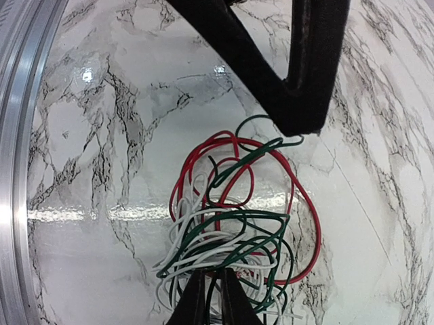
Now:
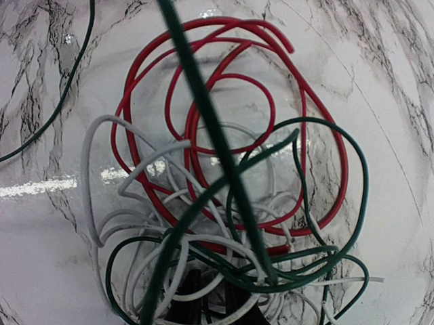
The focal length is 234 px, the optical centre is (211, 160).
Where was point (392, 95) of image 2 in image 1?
[366, 167]
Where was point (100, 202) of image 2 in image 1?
[155, 238]
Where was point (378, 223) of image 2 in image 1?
[349, 262]
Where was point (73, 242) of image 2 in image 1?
[130, 265]
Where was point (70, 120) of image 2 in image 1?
[136, 179]
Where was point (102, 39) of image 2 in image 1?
[160, 122]
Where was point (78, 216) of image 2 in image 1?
[137, 247]
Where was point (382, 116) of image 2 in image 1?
[355, 185]
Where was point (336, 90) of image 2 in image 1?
[321, 168]
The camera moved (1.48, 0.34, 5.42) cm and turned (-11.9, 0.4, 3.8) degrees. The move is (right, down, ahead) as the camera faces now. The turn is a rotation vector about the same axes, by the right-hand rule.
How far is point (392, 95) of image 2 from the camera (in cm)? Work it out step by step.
Same point in image 1: (366, 167)
Lens distortion: too large to triangulate
Estimated depth ≈ 11.2 cm
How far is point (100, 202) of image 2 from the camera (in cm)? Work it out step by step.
Same point in image 1: (155, 238)
Lens distortion: too large to triangulate
Estimated depth ≈ 9.5 cm
